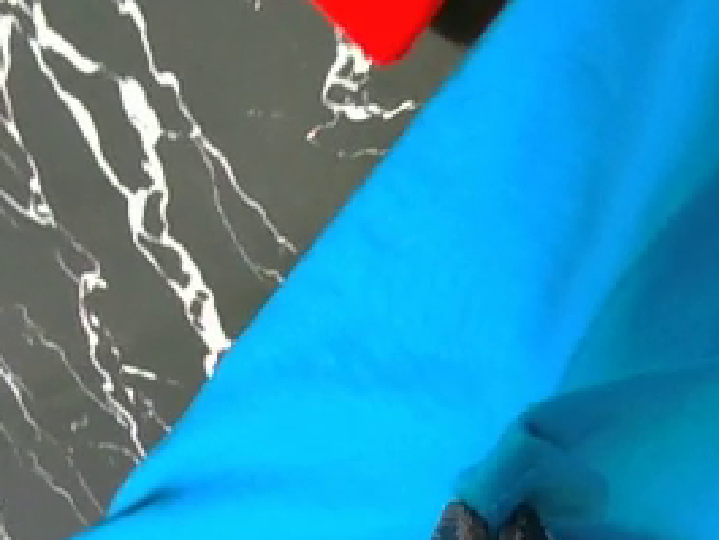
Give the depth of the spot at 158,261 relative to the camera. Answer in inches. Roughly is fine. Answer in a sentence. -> The range from the camera to the spot at 158,261 is 15 in.
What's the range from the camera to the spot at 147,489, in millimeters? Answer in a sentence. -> The spot at 147,489 has a depth from the camera of 397 mm.
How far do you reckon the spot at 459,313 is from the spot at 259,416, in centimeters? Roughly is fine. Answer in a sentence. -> The actual distance between the spot at 459,313 and the spot at 259,416 is close to 10 cm.
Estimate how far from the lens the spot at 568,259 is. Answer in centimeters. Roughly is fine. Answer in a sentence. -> From the lens, the spot at 568,259 is about 25 cm away.
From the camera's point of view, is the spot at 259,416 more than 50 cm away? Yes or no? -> no
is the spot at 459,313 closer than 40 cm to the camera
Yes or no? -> yes
